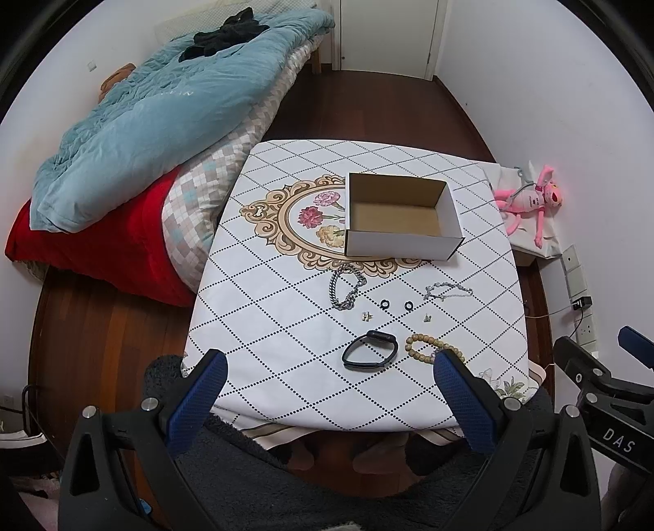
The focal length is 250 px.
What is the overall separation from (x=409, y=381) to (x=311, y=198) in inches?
13.83

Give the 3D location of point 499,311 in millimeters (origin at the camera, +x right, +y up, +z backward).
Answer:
(288, -58, -351)

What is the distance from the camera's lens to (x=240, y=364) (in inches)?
12.89

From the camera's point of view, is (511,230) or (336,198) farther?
(511,230)

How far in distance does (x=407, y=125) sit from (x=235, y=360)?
1556 mm

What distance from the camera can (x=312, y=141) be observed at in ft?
1.72

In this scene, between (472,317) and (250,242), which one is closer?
(472,317)

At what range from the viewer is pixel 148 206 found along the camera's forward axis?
1.281ft

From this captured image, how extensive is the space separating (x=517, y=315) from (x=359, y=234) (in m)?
0.31

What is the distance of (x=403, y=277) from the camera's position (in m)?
0.38

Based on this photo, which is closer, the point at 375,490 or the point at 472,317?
the point at 472,317

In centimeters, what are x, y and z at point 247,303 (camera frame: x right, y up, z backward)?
(-12.4, -3.9, -36.7)

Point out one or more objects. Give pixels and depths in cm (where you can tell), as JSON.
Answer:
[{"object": "empty white cardboard box", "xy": [403, 221], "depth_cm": 42.3}, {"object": "thin silver chain", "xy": [448, 291]}, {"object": "wooden bead bracelet", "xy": [429, 347]}, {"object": "blue duvet", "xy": [164, 106], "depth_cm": 36.1}, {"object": "patterned tablecloth", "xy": [286, 311], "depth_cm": 36.1}, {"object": "thick silver chain", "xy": [346, 286]}]

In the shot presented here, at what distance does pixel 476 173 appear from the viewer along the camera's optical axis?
1.597 feet

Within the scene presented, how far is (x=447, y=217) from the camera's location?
38.0 centimetres

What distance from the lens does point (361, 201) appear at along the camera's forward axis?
43.7 cm

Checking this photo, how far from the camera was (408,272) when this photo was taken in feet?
1.26

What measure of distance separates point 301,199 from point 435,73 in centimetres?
232.2
